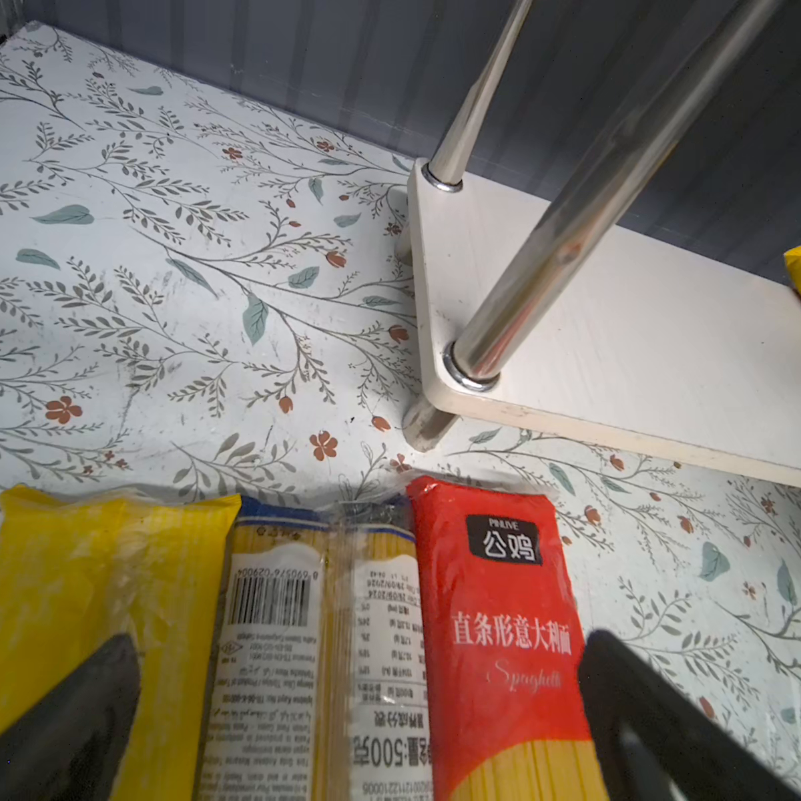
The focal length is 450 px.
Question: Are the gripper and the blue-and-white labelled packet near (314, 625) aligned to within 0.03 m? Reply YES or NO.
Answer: NO

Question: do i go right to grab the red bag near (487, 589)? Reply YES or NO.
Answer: YES

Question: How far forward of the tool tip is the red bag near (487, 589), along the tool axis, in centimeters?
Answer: 8.4 cm

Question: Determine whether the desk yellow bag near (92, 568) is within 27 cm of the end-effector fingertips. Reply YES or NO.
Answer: YES

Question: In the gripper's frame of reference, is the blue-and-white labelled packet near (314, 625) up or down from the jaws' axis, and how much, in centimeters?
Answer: 6.6 cm down

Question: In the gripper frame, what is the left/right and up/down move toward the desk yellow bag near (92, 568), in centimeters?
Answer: 9.5 cm left, 3.5 cm down

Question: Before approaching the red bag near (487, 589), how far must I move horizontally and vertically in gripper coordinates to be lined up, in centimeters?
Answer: 6.0 cm right, 7.4 cm down

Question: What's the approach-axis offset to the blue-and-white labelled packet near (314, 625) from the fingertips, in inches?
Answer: 2.4 in

